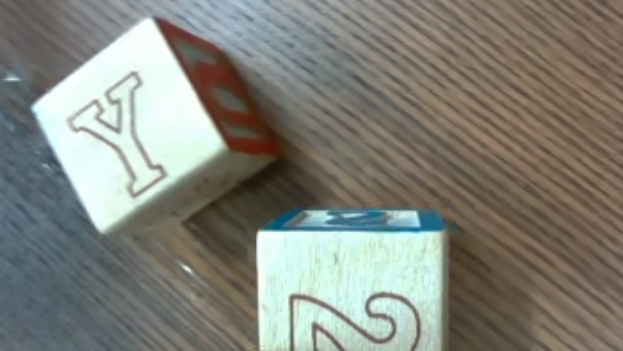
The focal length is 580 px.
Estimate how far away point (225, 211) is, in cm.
13.3
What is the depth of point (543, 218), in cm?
11.9
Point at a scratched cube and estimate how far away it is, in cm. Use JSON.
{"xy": [351, 262], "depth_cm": 8.8}
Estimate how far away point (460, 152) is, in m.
0.122
